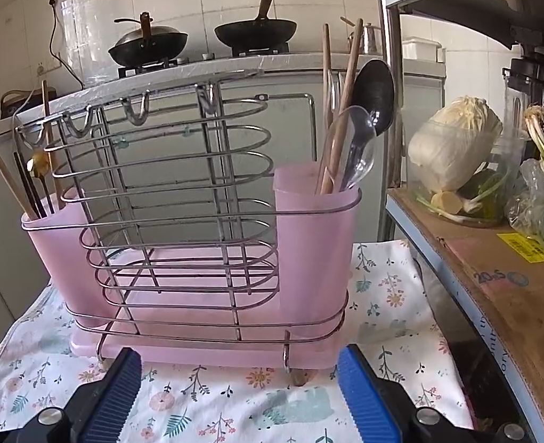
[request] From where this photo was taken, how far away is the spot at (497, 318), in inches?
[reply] 10.7 in
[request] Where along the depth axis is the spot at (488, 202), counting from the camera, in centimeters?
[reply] 42.5 cm
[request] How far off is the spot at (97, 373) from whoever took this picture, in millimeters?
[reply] 271 mm
